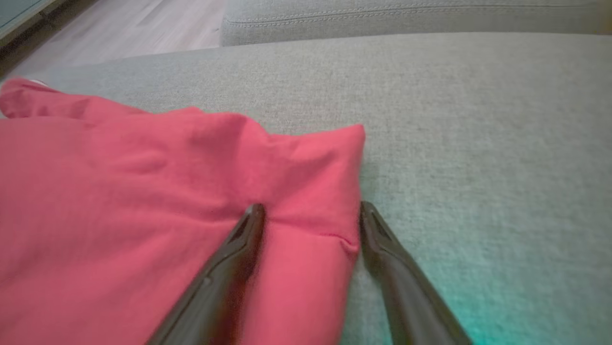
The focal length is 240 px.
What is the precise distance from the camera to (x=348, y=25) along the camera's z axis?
0.988ft

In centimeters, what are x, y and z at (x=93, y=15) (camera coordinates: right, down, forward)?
(-147.0, -122.1, 153.3)

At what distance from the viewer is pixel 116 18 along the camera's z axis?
1.38 meters

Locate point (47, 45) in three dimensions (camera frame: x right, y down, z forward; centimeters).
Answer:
(-169.7, -95.8, 142.5)

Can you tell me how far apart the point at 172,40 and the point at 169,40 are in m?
0.03

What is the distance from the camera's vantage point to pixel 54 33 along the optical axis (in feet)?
4.99

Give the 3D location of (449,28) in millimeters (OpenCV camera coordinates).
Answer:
(175, -200, 281)

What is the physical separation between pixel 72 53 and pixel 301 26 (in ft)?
5.57

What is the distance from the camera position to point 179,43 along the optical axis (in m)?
1.03

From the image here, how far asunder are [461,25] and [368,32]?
11.0 cm

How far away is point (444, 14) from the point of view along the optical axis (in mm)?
274

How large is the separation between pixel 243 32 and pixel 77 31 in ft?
6.33

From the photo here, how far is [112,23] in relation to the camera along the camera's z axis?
1363 millimetres

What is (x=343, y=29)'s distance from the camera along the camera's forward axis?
305mm

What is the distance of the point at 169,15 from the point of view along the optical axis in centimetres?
123.7

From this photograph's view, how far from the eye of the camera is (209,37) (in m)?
1.01

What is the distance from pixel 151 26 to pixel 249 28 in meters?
1.31
